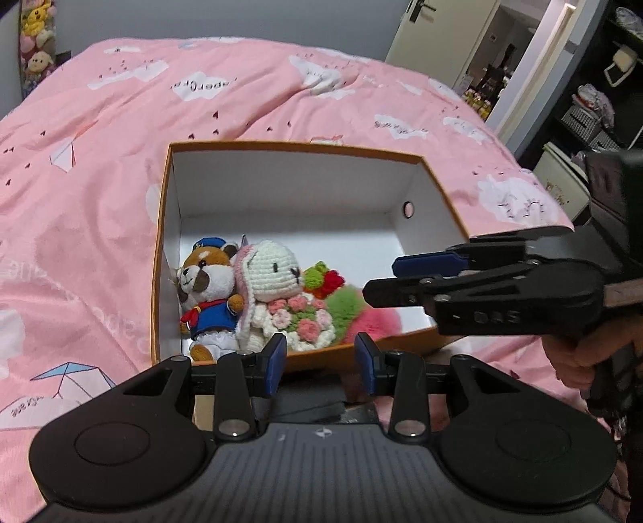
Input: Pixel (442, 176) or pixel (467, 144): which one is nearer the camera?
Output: Pixel (442, 176).
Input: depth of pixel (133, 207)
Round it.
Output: 28 cm.
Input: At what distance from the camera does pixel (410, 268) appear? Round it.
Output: 22 cm.
